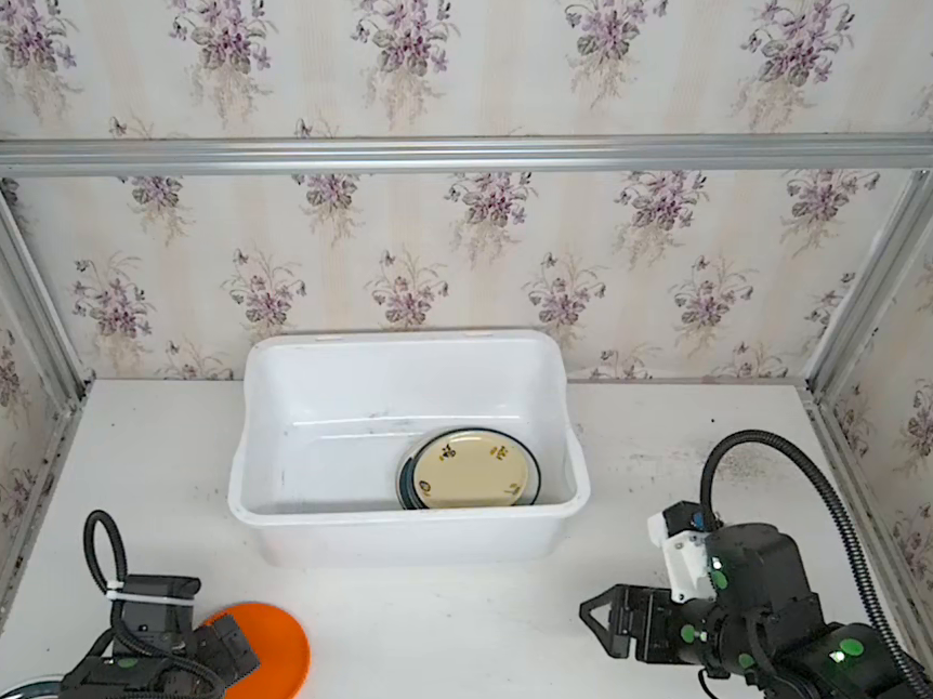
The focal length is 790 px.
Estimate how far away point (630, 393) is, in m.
1.286
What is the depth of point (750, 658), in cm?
62.8
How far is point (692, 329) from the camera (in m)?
1.236
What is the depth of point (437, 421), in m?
1.187
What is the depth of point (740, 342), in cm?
125.6
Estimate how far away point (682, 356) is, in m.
1.268
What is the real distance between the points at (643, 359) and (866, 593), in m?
0.777
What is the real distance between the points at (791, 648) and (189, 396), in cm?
95.2
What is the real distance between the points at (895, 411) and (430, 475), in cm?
66.6
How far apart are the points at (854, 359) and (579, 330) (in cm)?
42.7
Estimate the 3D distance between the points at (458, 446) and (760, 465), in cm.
44.3
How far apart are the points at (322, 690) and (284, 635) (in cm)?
8.1
